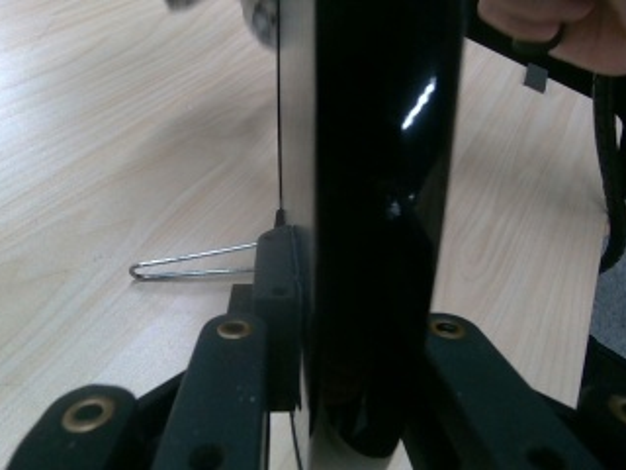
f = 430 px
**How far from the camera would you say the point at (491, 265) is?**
about 266 millimeters

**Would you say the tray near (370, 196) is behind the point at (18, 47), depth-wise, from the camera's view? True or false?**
false

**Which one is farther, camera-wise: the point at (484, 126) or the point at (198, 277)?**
the point at (484, 126)

